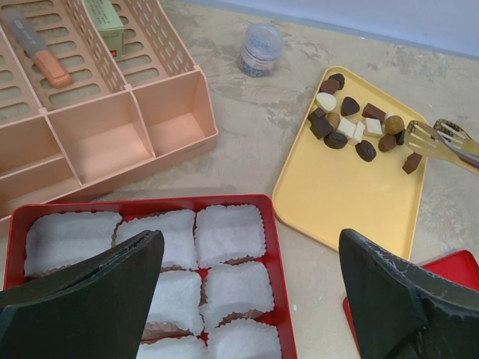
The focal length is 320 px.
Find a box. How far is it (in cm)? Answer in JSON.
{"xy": [99, 14], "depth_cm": 37.8}
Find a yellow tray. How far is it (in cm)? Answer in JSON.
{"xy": [337, 192], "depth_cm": 46.9}
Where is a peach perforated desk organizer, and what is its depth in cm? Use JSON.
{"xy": [46, 143], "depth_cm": 32.7}
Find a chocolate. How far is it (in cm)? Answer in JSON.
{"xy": [366, 151], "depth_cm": 49.7}
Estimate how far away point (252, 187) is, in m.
0.429
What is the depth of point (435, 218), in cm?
51.5
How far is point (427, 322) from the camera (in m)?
0.069
